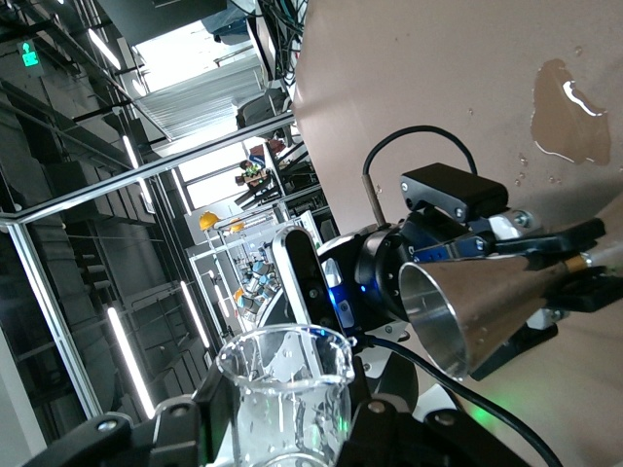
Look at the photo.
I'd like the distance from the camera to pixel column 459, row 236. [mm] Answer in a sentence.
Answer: The z-distance from the camera to pixel column 459, row 236 is 208 millimetres.
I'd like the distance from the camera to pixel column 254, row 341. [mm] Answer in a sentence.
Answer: The z-distance from the camera to pixel column 254, row 341 is 161 millimetres.
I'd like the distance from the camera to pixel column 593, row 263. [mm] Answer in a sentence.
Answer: The z-distance from the camera to pixel column 593, row 263 is 149 millimetres.
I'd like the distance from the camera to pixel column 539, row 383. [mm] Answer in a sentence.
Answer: The z-distance from the camera to pixel column 539, row 383 is 498 millimetres.
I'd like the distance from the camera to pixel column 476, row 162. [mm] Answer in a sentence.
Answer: The z-distance from the camera to pixel column 476, row 162 is 448 millimetres.
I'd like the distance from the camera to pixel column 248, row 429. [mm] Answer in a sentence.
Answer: The z-distance from the camera to pixel column 248, row 429 is 136 millimetres.
